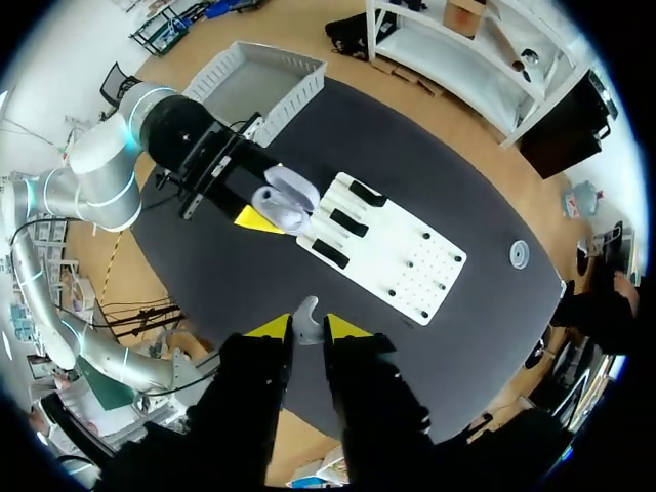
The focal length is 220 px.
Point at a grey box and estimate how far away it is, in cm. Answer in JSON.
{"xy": [285, 59], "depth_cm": 39.9}
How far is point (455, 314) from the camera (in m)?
0.342
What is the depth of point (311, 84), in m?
0.374
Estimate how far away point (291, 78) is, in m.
0.435
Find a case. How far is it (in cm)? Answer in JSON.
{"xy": [287, 202], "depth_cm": 16.4}
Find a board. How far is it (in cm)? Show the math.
Position in the image: (396, 269)
Opposite edges: (359, 284), (407, 211)
Span in pixels = √((407 - 359)² + (284 - 211)²) = 87 px
Actual span ≈ 15.7 cm
Depth = focal length × actual span / span in pixels = 220 × 15.7 / 87 = 39.7 cm
